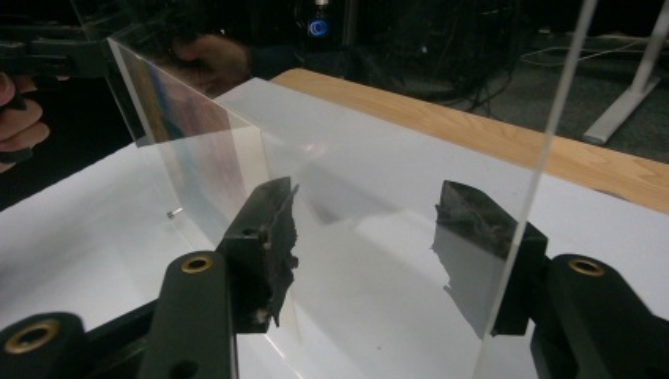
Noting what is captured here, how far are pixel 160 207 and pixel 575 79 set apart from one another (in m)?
1.77

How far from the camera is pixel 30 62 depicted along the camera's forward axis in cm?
24.5

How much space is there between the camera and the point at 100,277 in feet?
1.10

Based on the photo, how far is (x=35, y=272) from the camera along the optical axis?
1.185 feet

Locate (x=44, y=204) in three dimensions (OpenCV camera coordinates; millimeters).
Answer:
(-390, 21, 459)

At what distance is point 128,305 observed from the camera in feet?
0.99

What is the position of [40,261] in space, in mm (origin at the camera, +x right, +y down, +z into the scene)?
(-321, 79, 373)

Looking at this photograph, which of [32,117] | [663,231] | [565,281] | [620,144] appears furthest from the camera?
[620,144]

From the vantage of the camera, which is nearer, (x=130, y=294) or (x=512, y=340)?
(x=512, y=340)

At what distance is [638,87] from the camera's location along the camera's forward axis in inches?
50.92

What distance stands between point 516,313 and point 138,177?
1.613 feet

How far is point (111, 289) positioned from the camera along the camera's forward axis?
31.9 centimetres

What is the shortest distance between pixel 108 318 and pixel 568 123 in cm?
154.8

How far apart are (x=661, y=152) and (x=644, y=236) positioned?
4.045 ft

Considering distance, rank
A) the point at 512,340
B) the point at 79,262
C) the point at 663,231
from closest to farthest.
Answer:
the point at 512,340 → the point at 663,231 → the point at 79,262

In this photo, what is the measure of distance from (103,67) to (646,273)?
0.41m

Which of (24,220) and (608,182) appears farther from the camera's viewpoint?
(24,220)

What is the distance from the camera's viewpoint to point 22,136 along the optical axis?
0.29m

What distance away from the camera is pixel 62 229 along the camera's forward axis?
40.7 centimetres

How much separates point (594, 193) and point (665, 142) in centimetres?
125.6

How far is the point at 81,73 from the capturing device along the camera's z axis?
0.25 meters

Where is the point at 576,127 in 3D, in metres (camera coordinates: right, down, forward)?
(0.922, -0.235, 1.293)

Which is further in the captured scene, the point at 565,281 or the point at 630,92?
the point at 630,92
